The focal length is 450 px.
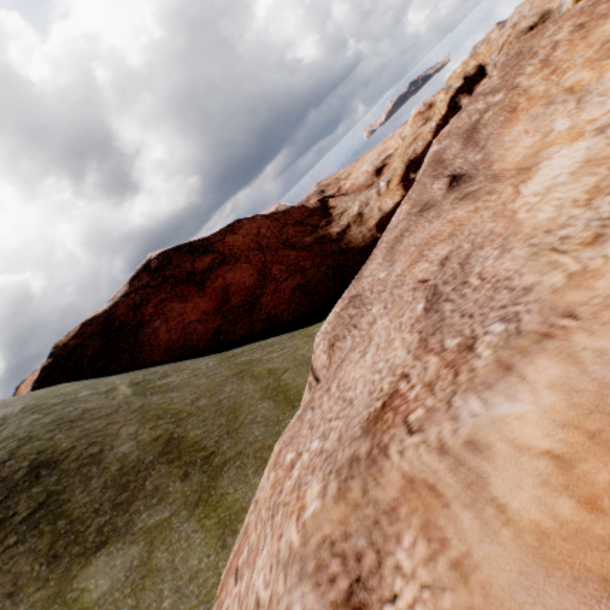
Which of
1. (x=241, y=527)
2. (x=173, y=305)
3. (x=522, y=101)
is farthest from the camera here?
(x=173, y=305)

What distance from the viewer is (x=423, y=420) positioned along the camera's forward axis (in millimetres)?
6068

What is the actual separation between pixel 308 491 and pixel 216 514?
4857mm

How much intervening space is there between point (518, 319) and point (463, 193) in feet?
31.1

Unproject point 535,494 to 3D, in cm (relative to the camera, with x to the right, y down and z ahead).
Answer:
(215, 174, 438)

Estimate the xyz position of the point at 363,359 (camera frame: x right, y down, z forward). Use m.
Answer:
(1.21, 1.07, 9.36)

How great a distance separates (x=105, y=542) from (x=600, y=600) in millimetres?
10499

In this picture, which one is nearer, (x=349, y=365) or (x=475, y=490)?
(x=475, y=490)

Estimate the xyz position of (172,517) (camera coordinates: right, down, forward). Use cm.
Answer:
(-299, 474, 1077)

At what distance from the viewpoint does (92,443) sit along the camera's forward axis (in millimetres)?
14338

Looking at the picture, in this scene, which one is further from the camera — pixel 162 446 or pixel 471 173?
pixel 471 173

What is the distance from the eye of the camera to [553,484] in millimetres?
4341

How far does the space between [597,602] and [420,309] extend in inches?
233

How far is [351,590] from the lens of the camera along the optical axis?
461 cm

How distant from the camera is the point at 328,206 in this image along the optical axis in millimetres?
38743

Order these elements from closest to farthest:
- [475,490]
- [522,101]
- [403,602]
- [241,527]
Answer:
1. [403,602]
2. [475,490]
3. [241,527]
4. [522,101]

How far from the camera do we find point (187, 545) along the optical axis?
31.9 ft

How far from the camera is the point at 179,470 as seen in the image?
39.9 ft

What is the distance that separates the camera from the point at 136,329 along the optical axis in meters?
25.3

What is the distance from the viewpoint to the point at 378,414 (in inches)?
269

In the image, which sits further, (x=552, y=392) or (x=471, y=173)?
(x=471, y=173)

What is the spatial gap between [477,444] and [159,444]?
34.2 feet

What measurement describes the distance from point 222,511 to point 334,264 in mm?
19976
